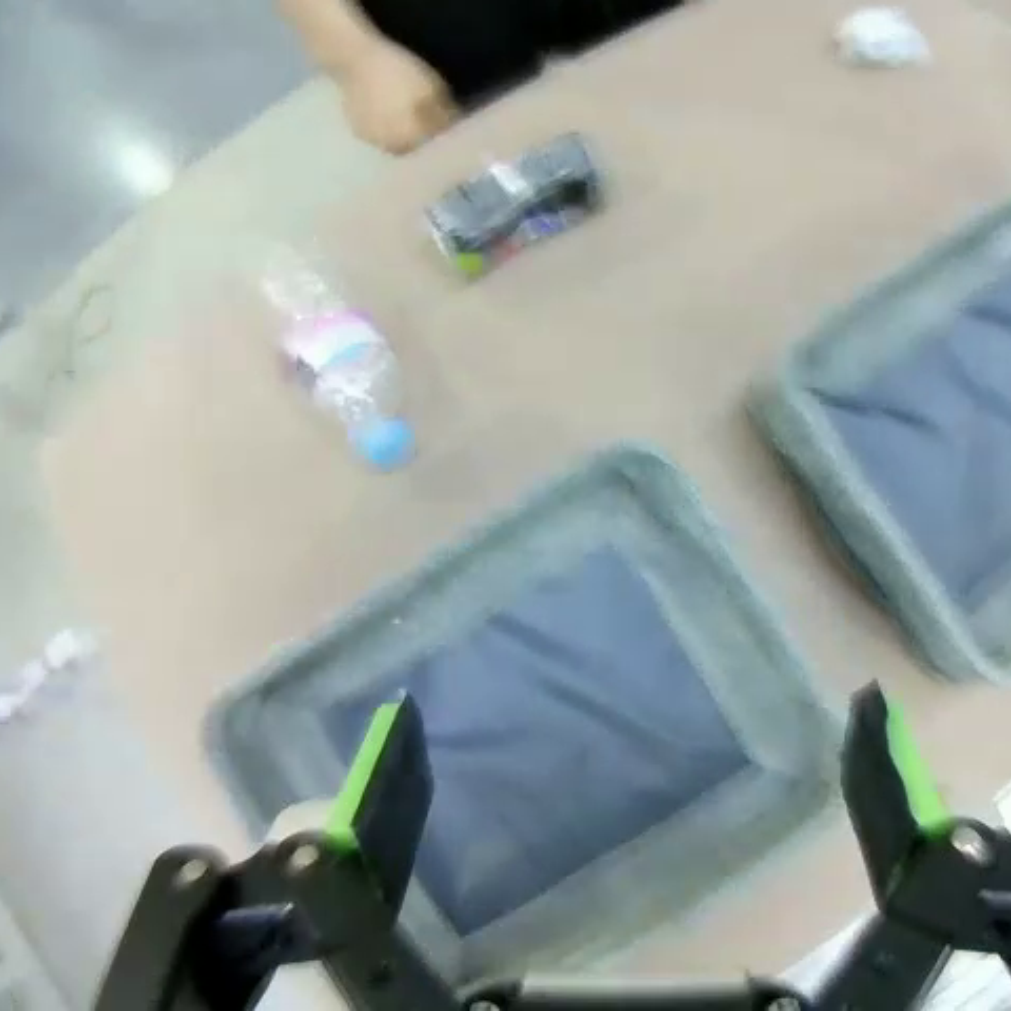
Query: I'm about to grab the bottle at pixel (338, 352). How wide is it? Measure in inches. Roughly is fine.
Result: 2 in
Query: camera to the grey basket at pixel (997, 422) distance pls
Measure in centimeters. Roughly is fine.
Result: 44 cm
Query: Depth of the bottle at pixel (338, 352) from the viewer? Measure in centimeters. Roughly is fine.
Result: 42 cm
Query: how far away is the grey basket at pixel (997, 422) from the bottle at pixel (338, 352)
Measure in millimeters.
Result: 407 mm
